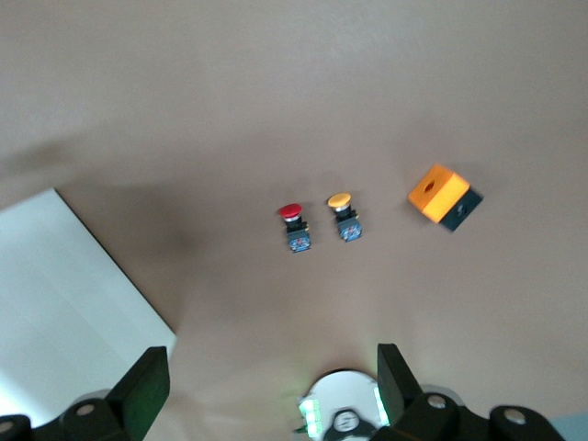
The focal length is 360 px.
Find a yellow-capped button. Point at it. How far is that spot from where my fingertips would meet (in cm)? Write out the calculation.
Where the fingertips would meet: at (272, 351), depth ≈ 16.4 cm
Yellow-capped button: at (340, 201), depth ≈ 57.3 cm
Ahead = object depth - fingertip depth = 57.3 - 16.4 = 40.9 cm
Right of the fingertips ≈ 8.2 cm
Down from the fingertips ≈ -9.2 cm
Distance = sqrt(ahead^2 + right^2 + down^2) = sqrt(40.9^2 + 8.2^2 + (-9.2)^2) = 42.7 cm
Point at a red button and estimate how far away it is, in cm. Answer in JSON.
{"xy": [288, 211], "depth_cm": 58.4}
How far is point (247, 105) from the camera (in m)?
0.55
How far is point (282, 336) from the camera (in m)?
0.71
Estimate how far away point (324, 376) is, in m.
0.74
